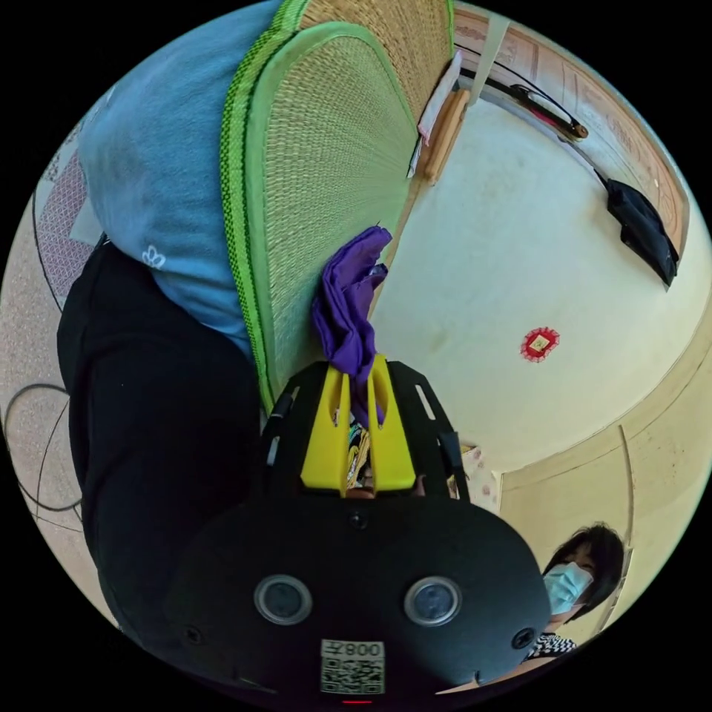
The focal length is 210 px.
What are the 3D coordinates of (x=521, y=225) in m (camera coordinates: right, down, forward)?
(1.139, -0.958, 0.989)

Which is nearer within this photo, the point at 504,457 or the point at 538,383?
the point at 538,383

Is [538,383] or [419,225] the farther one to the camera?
[538,383]

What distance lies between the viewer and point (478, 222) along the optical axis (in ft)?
3.642

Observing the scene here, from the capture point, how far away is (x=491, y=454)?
283.2cm

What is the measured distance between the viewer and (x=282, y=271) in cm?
20.6

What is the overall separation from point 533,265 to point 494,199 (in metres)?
0.568

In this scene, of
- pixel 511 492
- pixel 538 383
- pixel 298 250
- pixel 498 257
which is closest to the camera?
pixel 298 250

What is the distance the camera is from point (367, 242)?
459mm

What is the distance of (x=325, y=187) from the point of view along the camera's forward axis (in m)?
0.203

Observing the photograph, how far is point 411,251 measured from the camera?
1.444 m

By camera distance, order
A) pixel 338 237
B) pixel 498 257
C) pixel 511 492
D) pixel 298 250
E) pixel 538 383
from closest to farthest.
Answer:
pixel 298 250 → pixel 338 237 → pixel 498 257 → pixel 538 383 → pixel 511 492

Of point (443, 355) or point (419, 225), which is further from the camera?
point (443, 355)

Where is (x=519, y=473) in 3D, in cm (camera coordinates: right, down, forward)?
(287.0, 195.7, 271.1)

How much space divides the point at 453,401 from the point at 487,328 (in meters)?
1.080

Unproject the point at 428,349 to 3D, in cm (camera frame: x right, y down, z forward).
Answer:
(70.4, -13.1, 200.5)

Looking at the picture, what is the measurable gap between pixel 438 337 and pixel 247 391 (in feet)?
6.206

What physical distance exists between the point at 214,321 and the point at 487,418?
9.674 feet

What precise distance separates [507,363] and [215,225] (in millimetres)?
2283

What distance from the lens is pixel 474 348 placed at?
5.871ft

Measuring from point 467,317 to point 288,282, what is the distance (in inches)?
69.13

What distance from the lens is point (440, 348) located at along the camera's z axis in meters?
1.942

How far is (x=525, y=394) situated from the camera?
1.894 meters
